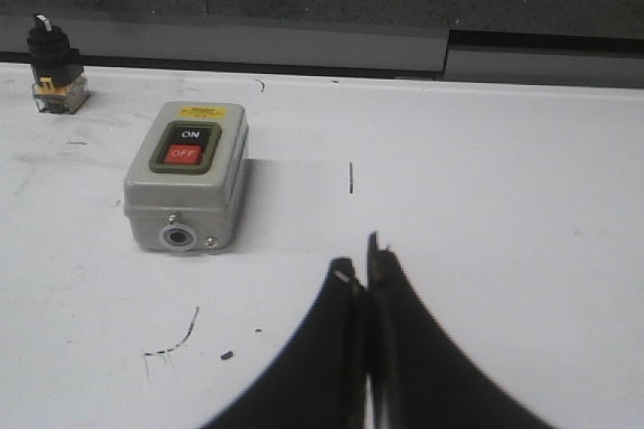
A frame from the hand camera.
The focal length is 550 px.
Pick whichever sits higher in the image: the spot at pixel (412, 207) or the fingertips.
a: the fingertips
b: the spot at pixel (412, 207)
b: the spot at pixel (412, 207)
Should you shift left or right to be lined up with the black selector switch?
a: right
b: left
b: left
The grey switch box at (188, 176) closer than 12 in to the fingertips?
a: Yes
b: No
a: Yes
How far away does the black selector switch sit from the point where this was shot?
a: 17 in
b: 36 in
a: 17 in
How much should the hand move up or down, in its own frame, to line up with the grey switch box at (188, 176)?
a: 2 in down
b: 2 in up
a: 2 in down
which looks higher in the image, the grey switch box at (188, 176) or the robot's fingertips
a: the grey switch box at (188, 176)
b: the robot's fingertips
a: the grey switch box at (188, 176)
